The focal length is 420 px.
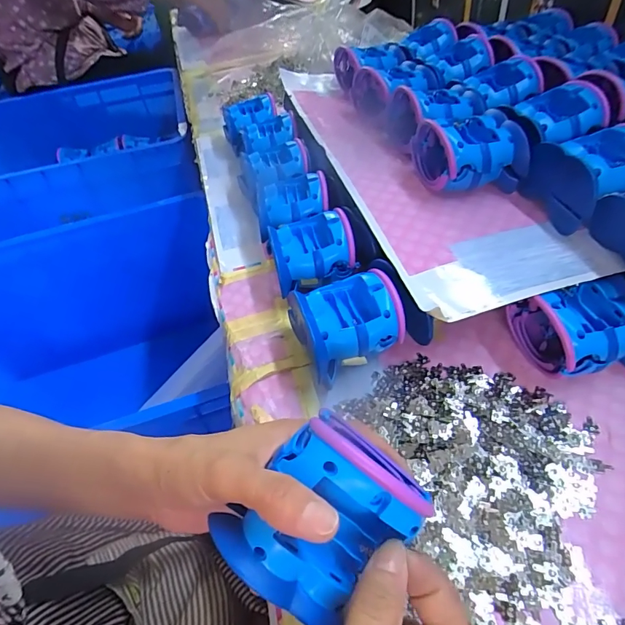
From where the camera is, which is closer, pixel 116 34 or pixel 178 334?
pixel 178 334

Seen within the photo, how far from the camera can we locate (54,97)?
4.134 feet

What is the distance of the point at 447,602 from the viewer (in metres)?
0.200

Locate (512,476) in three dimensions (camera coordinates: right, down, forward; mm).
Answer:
(147, 121, 308)

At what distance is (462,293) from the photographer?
1.143 ft

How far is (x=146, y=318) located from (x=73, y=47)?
93.0 cm

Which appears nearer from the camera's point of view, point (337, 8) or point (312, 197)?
point (312, 197)

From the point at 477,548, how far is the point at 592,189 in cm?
30.9

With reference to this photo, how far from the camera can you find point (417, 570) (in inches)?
8.01

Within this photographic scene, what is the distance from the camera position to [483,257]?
0.376m

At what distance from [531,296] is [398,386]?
133 millimetres

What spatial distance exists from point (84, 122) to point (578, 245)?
1.412 meters

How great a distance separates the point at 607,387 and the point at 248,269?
1.245ft

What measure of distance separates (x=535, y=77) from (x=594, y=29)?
0.231 meters

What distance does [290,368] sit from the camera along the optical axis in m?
0.393

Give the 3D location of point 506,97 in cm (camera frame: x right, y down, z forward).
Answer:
(23.4, -25.9, 50.6)

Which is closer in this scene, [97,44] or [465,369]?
[465,369]

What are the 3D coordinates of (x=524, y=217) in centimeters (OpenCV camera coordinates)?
(21.0, -9.4, 41.5)

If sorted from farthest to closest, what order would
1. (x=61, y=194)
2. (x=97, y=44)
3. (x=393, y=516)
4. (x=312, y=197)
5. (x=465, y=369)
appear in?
(x=97, y=44)
(x=61, y=194)
(x=312, y=197)
(x=465, y=369)
(x=393, y=516)

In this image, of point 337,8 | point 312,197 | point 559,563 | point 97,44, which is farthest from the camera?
point 97,44

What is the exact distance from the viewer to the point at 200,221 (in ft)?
2.726

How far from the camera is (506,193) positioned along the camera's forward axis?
44.2 centimetres

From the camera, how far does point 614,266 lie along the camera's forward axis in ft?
1.179
